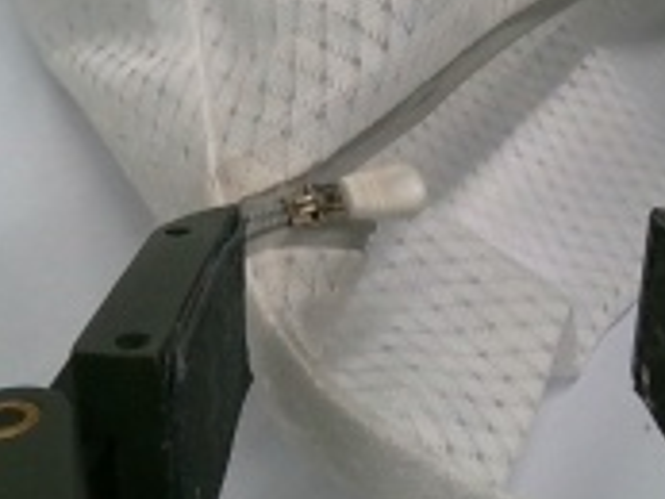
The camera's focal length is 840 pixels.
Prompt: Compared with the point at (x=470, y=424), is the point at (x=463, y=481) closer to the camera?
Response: yes

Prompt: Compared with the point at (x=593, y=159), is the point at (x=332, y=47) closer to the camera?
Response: yes

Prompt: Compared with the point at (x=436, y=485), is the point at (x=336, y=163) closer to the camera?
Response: no

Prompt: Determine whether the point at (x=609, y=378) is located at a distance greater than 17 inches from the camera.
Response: no

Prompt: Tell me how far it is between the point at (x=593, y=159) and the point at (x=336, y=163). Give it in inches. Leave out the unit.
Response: 3.8

